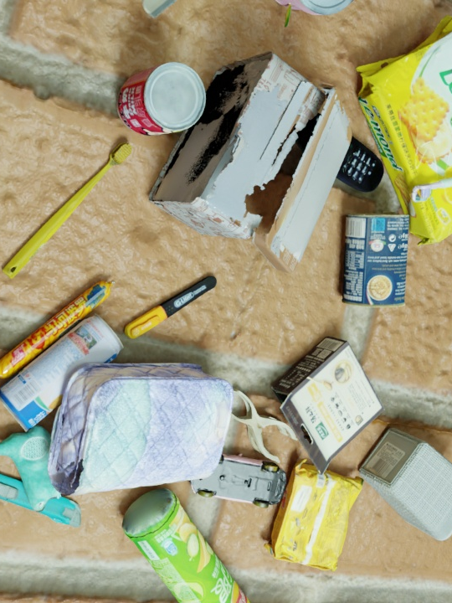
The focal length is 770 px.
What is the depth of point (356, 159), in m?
0.904
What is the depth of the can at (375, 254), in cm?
92.9
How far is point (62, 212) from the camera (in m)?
0.796
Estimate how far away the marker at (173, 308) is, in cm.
86.7
